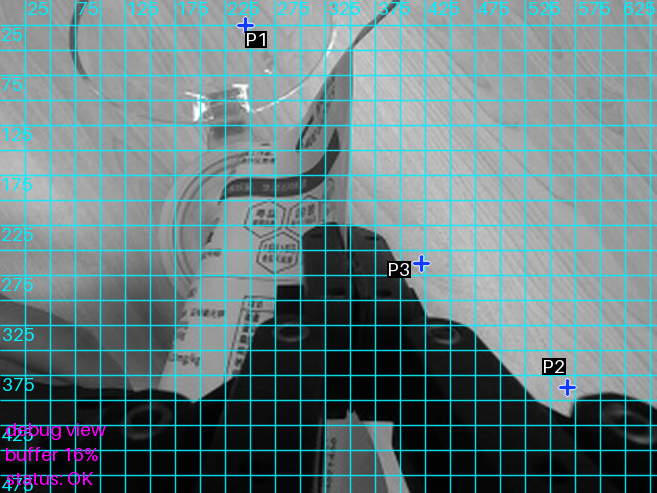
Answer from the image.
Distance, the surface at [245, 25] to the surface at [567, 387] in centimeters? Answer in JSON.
{"estimate_cm": 31.3}
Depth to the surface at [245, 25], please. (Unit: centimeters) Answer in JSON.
{"estimate_cm": 28.3}
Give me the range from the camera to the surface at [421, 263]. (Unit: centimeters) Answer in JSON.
{"estimate_cm": 28.9}
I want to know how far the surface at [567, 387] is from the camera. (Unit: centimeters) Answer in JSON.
{"estimate_cm": 29.8}
